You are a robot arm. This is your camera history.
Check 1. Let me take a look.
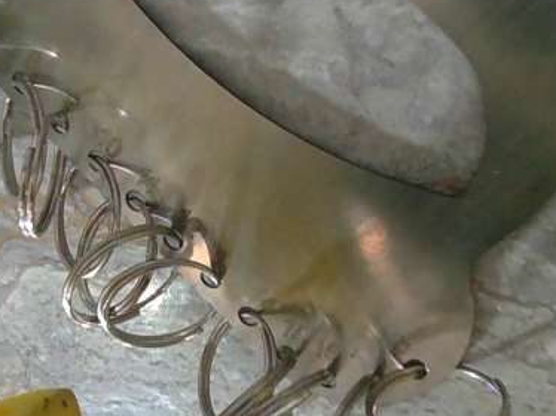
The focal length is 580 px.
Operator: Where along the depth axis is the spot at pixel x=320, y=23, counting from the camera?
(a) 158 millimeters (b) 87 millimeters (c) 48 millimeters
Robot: b
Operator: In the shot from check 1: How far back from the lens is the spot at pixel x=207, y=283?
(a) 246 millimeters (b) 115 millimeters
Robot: b
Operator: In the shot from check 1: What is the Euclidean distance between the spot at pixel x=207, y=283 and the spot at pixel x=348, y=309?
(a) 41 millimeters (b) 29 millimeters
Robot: b
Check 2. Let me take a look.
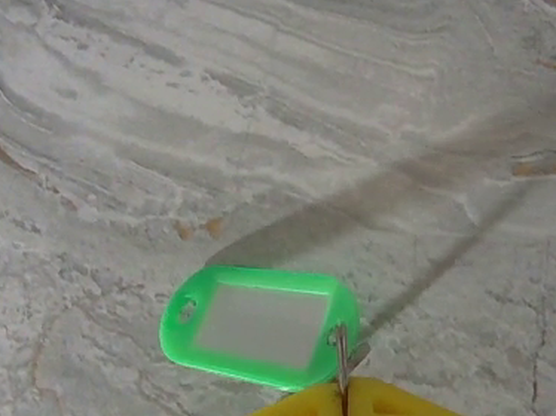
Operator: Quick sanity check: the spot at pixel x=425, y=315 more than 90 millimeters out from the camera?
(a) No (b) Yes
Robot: b
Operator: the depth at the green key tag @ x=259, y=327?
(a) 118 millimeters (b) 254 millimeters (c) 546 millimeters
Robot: a
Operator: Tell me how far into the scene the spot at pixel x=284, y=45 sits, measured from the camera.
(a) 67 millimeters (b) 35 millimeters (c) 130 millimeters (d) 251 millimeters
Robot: c
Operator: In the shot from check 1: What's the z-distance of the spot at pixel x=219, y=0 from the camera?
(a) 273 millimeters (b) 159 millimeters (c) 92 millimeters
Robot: c
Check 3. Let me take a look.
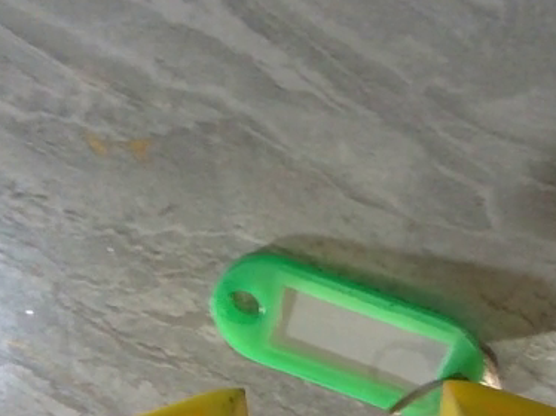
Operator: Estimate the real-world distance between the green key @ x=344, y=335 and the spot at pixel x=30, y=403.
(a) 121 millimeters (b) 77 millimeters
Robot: b
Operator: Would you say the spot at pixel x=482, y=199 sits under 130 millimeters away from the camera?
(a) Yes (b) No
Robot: a
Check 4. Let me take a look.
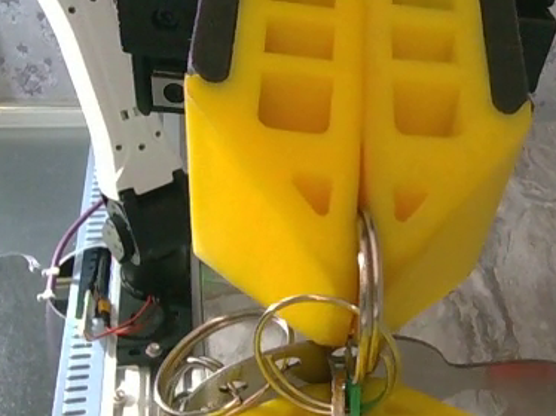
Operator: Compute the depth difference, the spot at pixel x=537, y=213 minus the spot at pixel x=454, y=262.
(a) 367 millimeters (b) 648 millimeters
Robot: b
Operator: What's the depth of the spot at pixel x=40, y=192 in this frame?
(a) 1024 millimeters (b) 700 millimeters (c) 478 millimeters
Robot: b
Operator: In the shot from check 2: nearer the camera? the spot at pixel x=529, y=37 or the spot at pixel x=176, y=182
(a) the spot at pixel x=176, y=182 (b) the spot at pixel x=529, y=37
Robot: b
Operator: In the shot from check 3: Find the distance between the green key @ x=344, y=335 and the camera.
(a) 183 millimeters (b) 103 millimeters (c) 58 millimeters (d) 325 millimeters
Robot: b
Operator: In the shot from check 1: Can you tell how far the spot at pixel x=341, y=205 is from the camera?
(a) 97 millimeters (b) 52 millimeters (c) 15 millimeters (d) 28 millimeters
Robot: a
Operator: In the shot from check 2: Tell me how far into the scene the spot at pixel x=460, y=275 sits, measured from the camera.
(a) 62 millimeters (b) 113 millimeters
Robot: b
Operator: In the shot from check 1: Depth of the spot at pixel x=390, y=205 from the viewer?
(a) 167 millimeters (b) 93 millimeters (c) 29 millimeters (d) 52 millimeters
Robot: b
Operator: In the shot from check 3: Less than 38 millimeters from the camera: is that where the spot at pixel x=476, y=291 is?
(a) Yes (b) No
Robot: b
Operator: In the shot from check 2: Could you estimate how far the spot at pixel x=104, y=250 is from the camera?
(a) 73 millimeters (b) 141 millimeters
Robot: b
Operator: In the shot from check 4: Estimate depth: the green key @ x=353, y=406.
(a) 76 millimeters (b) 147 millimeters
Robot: a
